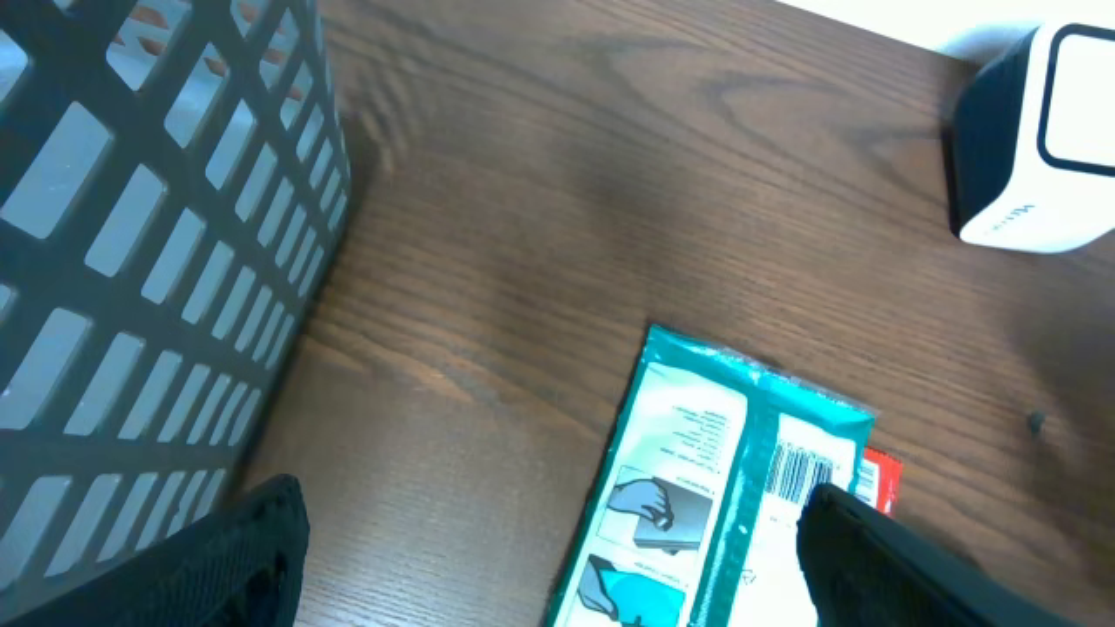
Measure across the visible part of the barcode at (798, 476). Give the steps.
Physical size ≈ 2.8 cm
Edges: (791, 500), (808, 450)
Size in the image = √((808 - 791)² + (500 - 450)²) = 53 px
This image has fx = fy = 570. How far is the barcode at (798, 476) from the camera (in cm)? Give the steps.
Depth = focal length × physical size / size in the image = 570 × 2.8 / 53 = 30.1 cm
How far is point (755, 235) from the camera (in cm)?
36.3
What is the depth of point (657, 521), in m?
0.288
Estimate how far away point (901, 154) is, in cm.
39.7
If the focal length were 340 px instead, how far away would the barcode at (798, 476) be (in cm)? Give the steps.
Depth = focal length × physical size / size in the image = 340 × 2.8 / 53 = 18.0 cm
